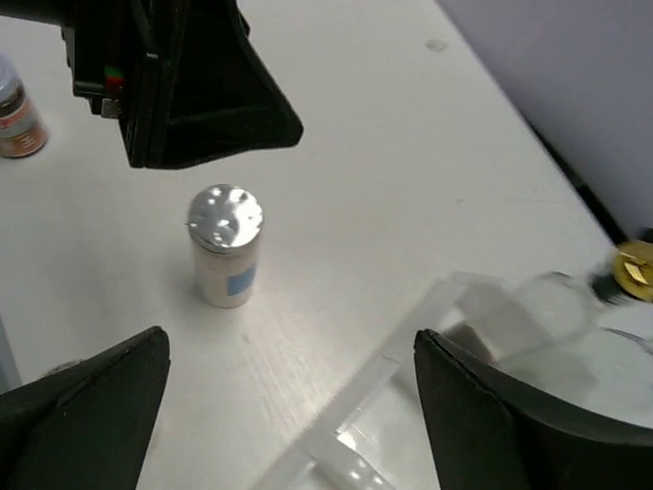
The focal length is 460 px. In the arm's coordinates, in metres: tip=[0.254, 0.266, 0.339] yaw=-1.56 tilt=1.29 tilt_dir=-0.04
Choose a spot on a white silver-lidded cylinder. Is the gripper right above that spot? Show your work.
White silver-lidded cylinder: pixel (226, 215)
Spot straight below the gripper: (246, 429)
Offset right in the image: about -0.031 m
Offset up in the image: about 0.146 m
Image right, in the arm's axes = (cos(yaw), sin(yaw)) = (cos(-1.56), sin(-1.56)) = (0.011, -1.000)
Image up, in the arm's axes = (-sin(yaw), cos(yaw)) = (1.000, 0.011)
Move = offset right * image right + offset up * image up = -0.031 * (0.011, -1.000) + 0.146 * (1.000, 0.011) = (0.146, 0.033) m
Goal = tip + move = (0.254, 0.266) + (0.146, 0.033) = (0.400, 0.299) m
Distance to move = sqrt(0.146^2 + 0.033^2) = 0.150 m
Lined up (within 0.02 m)? 0.150 >= 0.02, so no
